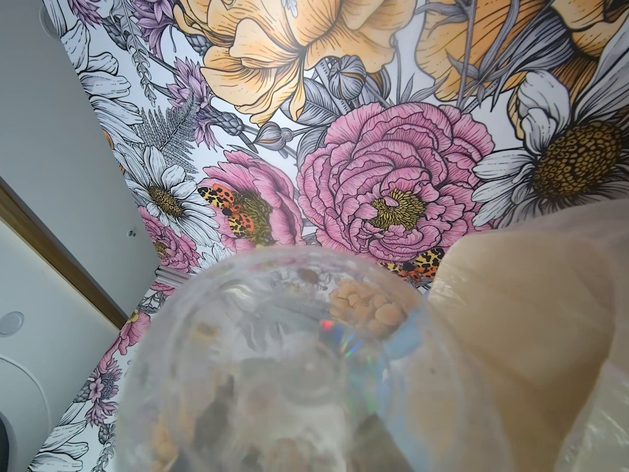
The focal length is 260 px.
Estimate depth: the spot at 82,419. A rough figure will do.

The depth is 60 cm.

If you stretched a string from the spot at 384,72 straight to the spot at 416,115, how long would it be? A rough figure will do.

Around 7 cm.

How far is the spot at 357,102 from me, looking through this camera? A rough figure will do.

Around 39 cm.

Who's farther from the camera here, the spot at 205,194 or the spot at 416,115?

the spot at 205,194

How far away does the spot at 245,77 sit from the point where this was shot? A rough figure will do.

Roughly 40 cm from the viewpoint.

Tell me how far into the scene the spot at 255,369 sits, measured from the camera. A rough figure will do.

11 cm, roughly.

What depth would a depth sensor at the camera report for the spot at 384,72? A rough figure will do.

Roughly 36 cm.

